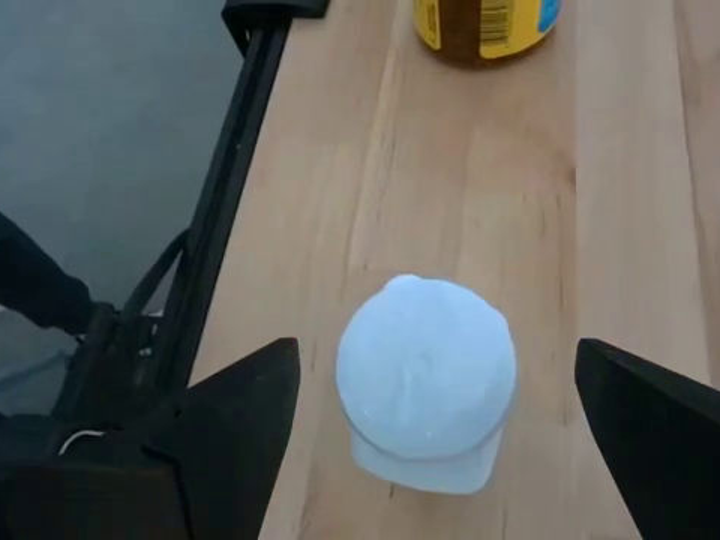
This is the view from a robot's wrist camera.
If I'm looking through this camera, how far away is the spot at <569, 26>? I need it in cm.

23.7cm

How far away from the viewer does the spot at <125, 386> sit? I need it in cm.

18.2cm

Estimate the distance from the camera to the spot at <74, 236>. I need it in cm.

133.4cm

How far back from the lens is the spot at <317, 249>? I need it in cm.

21.5cm

Which sits further from the lens, the spot at <12, 389> or the spot at <23, 101>?

The spot at <23, 101>

How far does the spot at <438, 42> lie from the point of view of this shot? I need it in cm.

23.2cm

